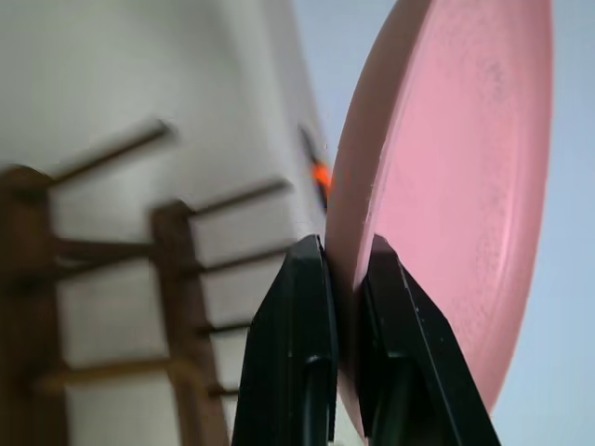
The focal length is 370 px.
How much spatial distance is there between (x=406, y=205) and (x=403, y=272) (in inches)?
2.43

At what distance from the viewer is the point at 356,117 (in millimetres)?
76

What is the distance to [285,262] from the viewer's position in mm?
76

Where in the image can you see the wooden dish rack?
(178,280)

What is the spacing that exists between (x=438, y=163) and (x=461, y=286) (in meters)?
0.072

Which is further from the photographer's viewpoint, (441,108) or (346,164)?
(441,108)

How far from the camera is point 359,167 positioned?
7.1cm

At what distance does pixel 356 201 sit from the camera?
0.232 ft

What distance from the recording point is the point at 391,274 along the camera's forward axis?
72mm

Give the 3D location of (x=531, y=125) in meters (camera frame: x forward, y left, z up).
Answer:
(0.201, -0.132, 0.054)

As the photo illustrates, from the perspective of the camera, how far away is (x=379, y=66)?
0.248ft

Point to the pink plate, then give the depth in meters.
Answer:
[455, 167], 0.160 meters

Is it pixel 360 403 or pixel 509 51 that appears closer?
pixel 360 403

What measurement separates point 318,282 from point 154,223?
16.6 centimetres

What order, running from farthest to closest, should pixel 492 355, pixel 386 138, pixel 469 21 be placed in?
pixel 492 355 > pixel 469 21 > pixel 386 138

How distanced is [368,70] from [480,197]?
0.135 meters

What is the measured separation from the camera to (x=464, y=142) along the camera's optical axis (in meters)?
0.163

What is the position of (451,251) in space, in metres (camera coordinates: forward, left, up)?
(0.170, -0.074, -0.013)

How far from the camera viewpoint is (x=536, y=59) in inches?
7.04
